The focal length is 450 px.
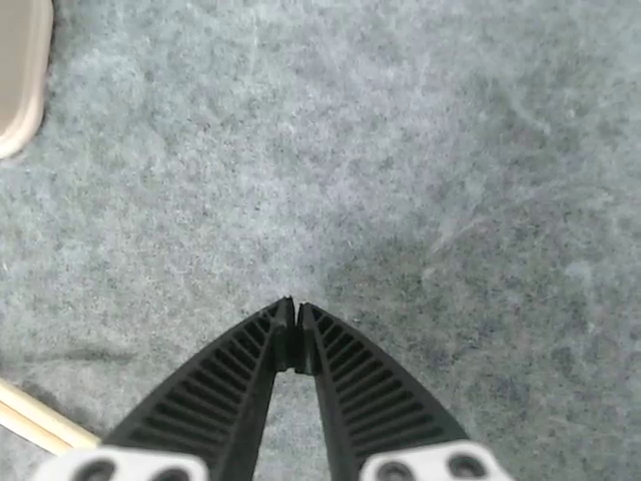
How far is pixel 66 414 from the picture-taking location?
0.15 metres

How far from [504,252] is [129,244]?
12.9 cm

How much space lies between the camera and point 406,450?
7.5cm

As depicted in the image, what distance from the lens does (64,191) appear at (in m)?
0.17

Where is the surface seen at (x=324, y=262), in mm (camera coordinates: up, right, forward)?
(-7, -2, 153)

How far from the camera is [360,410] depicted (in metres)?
0.09

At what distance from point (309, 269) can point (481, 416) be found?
0.07 meters

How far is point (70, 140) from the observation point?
170 mm

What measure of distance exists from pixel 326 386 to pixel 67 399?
11.1cm

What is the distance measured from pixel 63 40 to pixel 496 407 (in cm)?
20.5

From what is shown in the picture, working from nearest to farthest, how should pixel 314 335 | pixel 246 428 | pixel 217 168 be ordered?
1. pixel 246 428
2. pixel 314 335
3. pixel 217 168

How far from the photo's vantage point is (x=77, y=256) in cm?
16.4

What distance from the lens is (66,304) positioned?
0.16 metres

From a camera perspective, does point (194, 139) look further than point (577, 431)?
Yes

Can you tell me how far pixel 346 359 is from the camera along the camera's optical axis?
106 mm

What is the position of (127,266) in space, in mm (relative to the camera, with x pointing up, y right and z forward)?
(-9, -72, 161)

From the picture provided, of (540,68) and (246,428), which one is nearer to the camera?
(246,428)

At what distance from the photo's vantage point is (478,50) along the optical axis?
0.510ft

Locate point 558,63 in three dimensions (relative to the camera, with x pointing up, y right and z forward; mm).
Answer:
(59, 76, 151)

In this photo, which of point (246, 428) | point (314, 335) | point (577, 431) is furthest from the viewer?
point (577, 431)

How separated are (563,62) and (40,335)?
0.20 meters

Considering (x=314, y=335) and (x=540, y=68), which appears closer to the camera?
(x=314, y=335)

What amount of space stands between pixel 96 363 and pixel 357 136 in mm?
120
